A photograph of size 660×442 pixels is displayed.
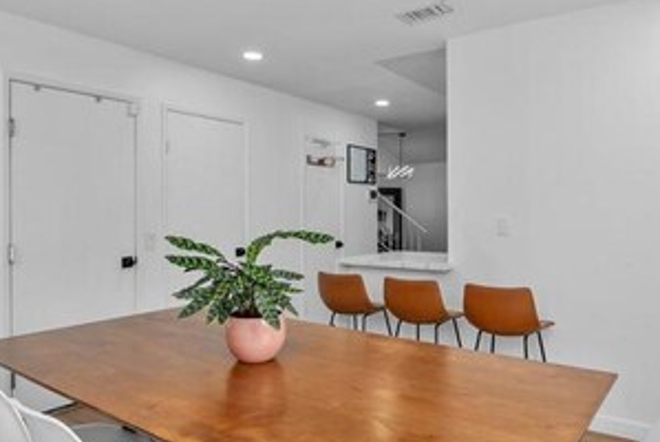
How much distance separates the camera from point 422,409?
135 cm

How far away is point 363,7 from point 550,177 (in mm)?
1505

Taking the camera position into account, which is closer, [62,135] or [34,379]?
[34,379]

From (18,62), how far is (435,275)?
292cm

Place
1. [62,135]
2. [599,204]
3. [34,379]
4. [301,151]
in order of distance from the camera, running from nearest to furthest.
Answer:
[34,379]
[599,204]
[62,135]
[301,151]

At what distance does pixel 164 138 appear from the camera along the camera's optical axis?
159 inches

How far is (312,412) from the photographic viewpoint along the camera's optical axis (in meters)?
1.37

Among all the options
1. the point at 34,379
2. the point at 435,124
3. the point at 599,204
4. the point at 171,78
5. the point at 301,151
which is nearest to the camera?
the point at 34,379

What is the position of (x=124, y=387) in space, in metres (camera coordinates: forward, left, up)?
(1.61, 0.60, -0.50)

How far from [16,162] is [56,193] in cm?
28

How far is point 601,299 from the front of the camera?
2.79 metres

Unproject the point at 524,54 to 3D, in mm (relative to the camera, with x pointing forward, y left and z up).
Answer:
(3053, -1235, 1042)

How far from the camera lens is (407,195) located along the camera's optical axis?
25.4ft

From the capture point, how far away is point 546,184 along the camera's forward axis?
2.99 m

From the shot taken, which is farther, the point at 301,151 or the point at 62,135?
the point at 301,151

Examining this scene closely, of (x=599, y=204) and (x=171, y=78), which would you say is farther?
(x=171, y=78)

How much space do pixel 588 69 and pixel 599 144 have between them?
1.46 feet

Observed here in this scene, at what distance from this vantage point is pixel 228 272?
193cm

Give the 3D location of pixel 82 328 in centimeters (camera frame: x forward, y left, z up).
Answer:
(238, 107, -47)

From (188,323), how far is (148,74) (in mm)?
2258

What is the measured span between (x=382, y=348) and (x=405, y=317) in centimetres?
109

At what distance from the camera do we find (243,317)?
6.09 ft

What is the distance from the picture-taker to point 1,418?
4.89ft
